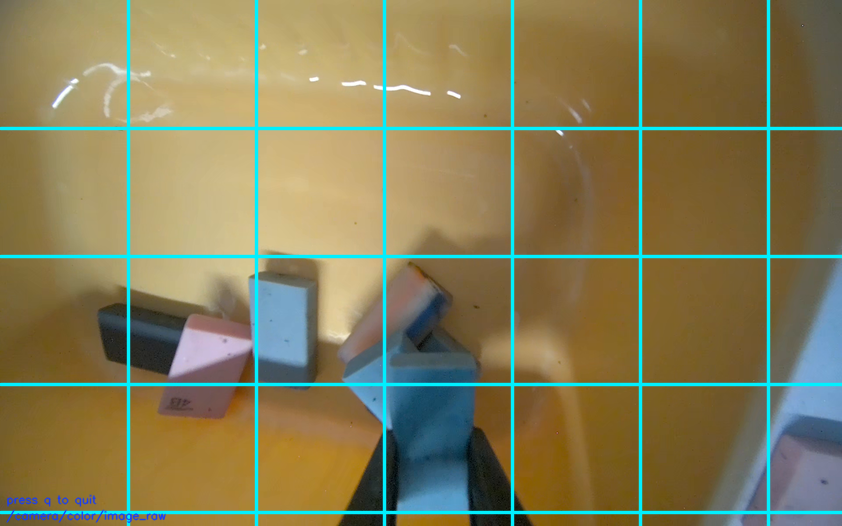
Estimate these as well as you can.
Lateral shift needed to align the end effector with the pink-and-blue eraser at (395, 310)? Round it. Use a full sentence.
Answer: The lateral shift required before the jaws line up with the pink-and-blue eraser at (395, 310) is 1 cm to the left.
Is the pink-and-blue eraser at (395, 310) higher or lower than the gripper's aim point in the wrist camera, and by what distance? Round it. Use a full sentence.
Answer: In the end effector's frame, the pink-and-blue eraser at (395, 310)'s up/down displacement from the approach line is 3 cm up.
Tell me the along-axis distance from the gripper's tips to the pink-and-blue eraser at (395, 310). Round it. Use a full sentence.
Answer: The remaining forward travel before the fingers are even with the pink-and-blue eraser at (395, 310) is 3 cm.
